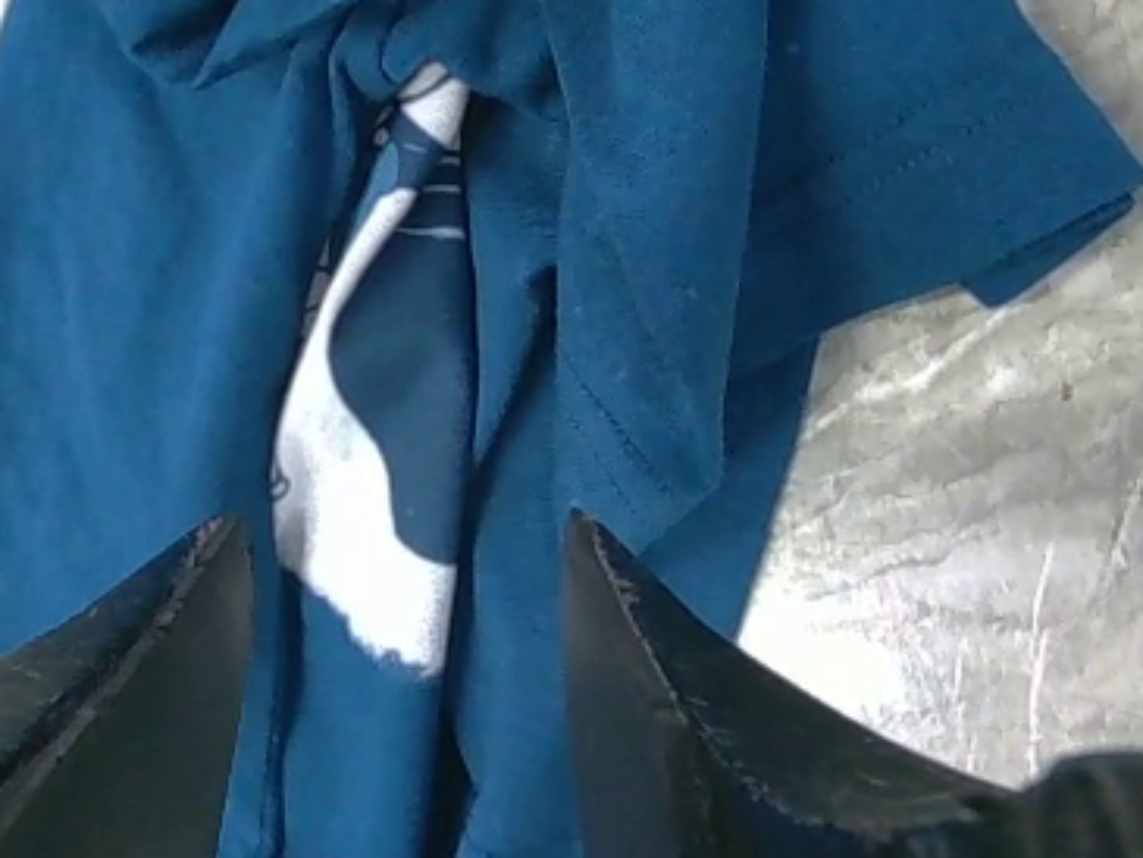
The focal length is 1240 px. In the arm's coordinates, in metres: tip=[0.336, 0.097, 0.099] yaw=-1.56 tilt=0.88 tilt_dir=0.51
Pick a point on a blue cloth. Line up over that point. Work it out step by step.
Blue cloth: pixel (499, 51)
Going straight down, the gripper lands at: (608, 467)
Error right in the image ≈ -0.022 m
Error up in the image ≈ 0.068 m
Image right, in the arm's axes = (cos(yaw), sin(yaw)) = (cos(-1.56), sin(-1.56)) = (0.011, -1.000)
Image up, in the arm's axes = (-sin(yaw), cos(yaw)) = (1.000, 0.011)
Move = error right × image right + error up × image up = -0.022 × (0.011, -1.000) + 0.068 × (1.000, 0.011) = (0.068, 0.023) m
Goal = tip + move = (0.336, 0.097) + (0.068, 0.023) = (0.404, 0.120) m
Length of the move = √(0.068² + 0.023²) = 0.072 m
Already lined up (within 0.02 m)? 0.072 ≥ 0.02, so no
